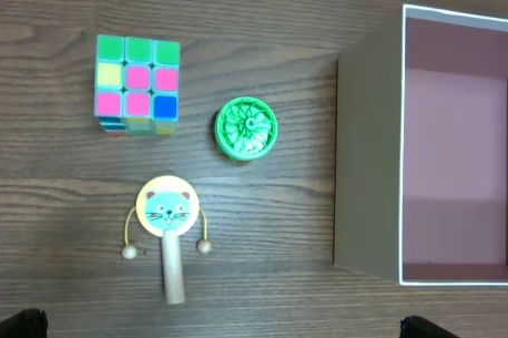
For someone opposite the camera, to bring the pastel puzzle cube at column 138, row 62 closer to the green round toy, should I say move it to your left or right? left
Mirror this picture across its horizontal midline: is the pastel puzzle cube at column 138, row 62 now left or right of centre? left
